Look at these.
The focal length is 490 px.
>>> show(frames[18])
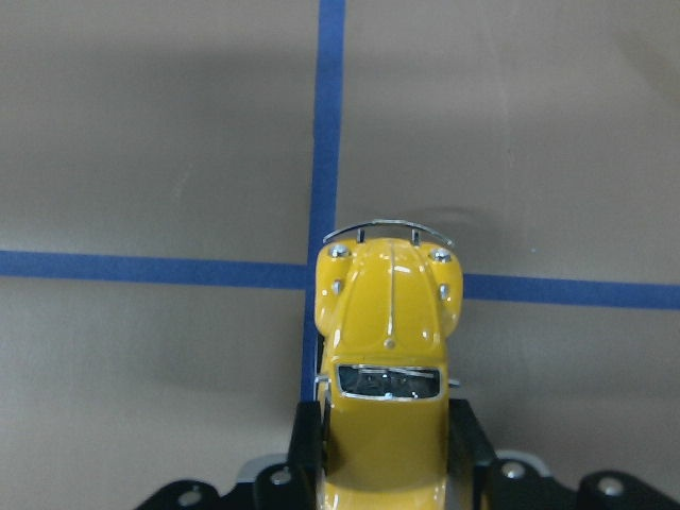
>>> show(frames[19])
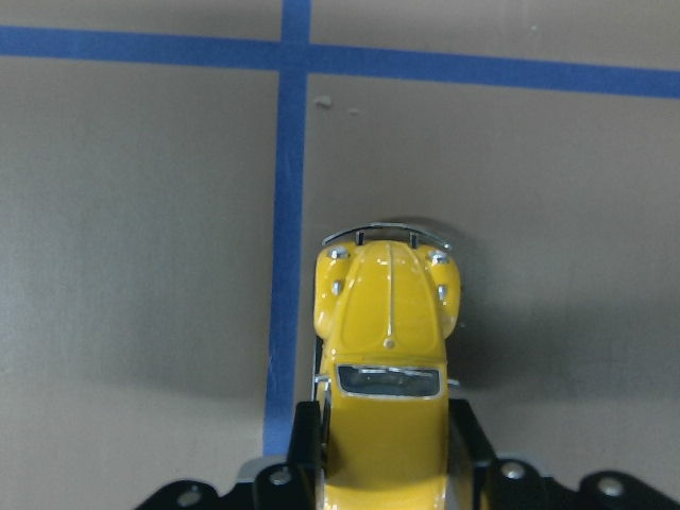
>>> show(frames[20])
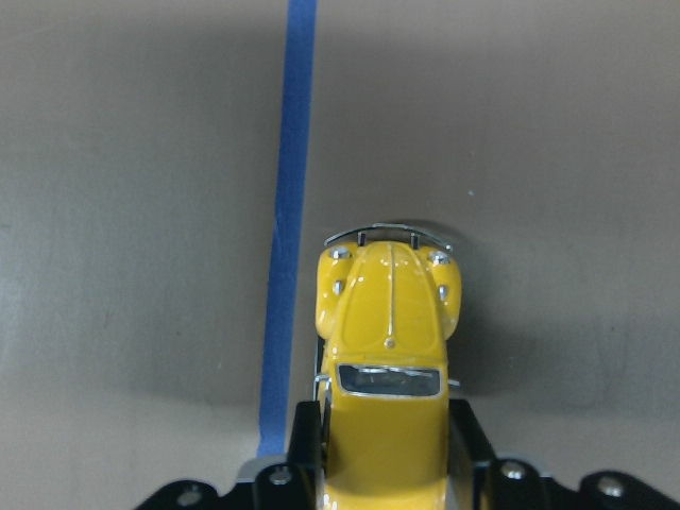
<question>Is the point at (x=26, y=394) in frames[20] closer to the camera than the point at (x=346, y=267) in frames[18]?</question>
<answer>no</answer>
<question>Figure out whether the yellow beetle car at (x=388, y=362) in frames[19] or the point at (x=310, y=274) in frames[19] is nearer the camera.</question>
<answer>the yellow beetle car at (x=388, y=362) in frames[19]</answer>
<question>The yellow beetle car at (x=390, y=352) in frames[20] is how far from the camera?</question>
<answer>about 14.2 cm</answer>
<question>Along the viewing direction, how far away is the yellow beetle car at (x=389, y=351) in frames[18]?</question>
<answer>about 14.3 cm</answer>
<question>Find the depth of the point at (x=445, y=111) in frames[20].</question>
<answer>about 17.8 cm</answer>
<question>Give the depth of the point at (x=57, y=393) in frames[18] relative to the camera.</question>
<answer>about 19.3 cm</answer>
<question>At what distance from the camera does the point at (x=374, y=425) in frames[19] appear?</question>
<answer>about 13.7 cm</answer>
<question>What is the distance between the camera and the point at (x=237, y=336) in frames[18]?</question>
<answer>about 19.5 cm</answer>
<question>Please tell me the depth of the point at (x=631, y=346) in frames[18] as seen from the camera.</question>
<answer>about 19.7 cm</answer>
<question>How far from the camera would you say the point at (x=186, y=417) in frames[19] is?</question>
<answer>about 18.2 cm</answer>
